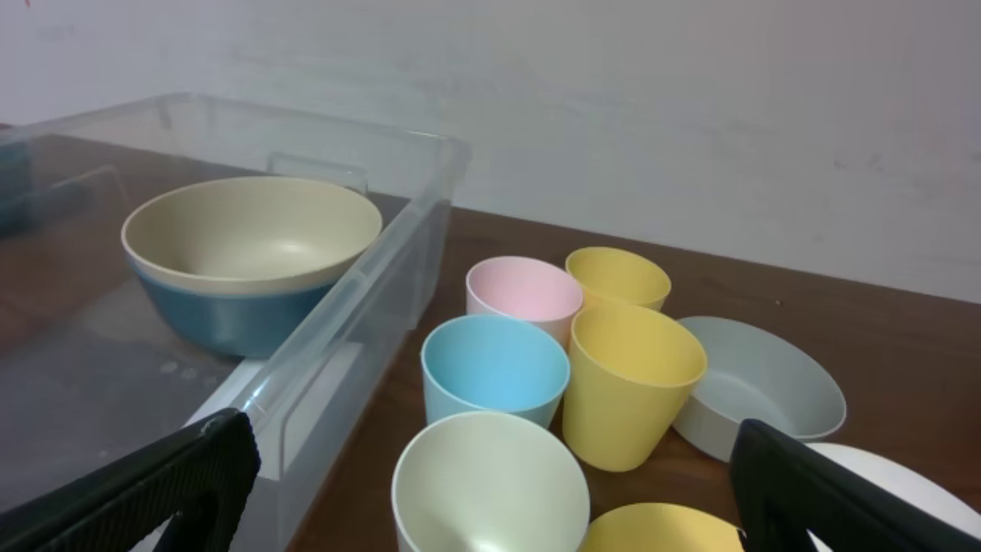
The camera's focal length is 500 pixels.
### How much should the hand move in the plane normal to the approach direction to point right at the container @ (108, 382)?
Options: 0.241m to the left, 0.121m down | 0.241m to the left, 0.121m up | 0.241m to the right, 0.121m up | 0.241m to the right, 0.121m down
0.241m to the left, 0.121m down

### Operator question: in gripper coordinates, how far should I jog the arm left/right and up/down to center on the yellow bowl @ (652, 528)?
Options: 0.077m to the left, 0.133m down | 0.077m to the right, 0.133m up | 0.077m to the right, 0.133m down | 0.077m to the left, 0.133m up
0.077m to the right, 0.133m down

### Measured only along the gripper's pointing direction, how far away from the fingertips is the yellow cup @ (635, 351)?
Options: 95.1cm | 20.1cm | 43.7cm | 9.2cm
20.1cm

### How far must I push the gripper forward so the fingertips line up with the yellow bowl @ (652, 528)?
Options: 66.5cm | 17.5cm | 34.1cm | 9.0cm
9.0cm

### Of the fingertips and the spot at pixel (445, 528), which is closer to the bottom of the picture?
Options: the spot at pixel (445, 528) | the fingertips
the spot at pixel (445, 528)

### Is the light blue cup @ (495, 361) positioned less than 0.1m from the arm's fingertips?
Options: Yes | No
No

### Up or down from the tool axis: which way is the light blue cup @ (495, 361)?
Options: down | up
down

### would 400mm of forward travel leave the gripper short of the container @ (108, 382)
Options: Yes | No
No

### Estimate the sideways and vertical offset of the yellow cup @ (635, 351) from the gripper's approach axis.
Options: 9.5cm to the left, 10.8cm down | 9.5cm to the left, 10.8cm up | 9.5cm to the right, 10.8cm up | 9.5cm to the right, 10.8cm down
9.5cm to the right, 10.8cm down

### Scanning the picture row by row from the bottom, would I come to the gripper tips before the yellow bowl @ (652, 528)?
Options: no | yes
no

